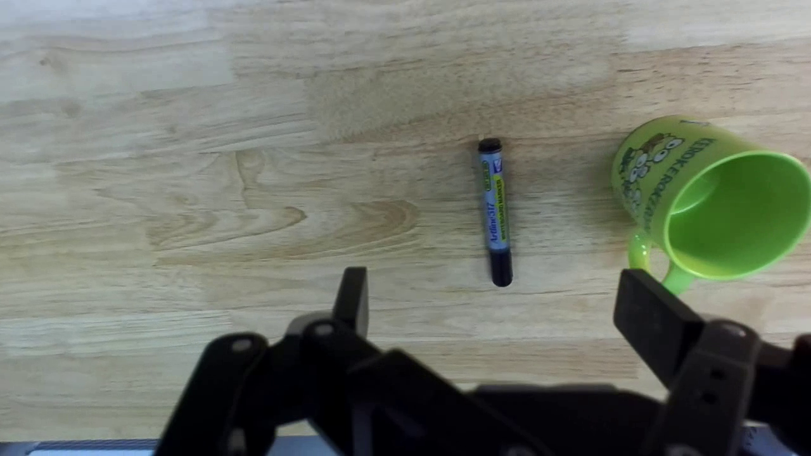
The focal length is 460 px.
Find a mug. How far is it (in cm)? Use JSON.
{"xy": [713, 192], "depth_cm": 35.2}
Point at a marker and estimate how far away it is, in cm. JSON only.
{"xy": [497, 225], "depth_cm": 37.2}
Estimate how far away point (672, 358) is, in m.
0.129
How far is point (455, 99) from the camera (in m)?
0.346
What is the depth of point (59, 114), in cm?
36.4
